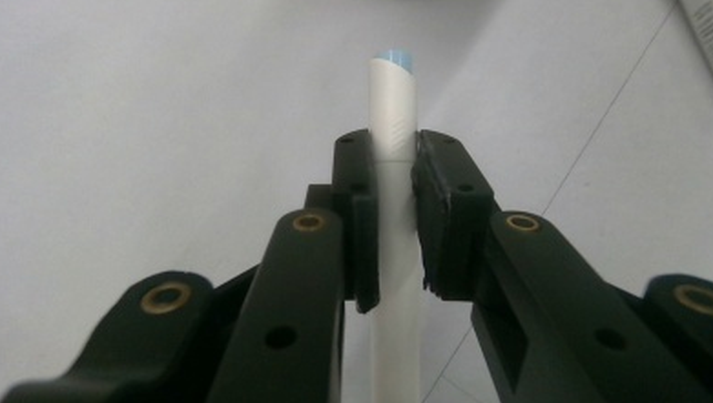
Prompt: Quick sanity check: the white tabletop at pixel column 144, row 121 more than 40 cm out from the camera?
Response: no

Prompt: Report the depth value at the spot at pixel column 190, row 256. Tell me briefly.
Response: 16.1 cm.

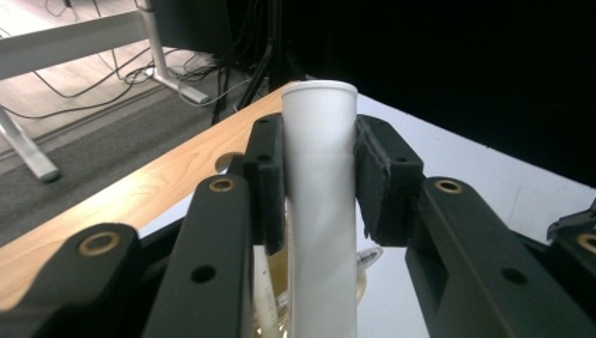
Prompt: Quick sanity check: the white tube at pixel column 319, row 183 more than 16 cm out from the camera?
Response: no

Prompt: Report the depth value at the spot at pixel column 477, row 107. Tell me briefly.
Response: 103.5 cm.

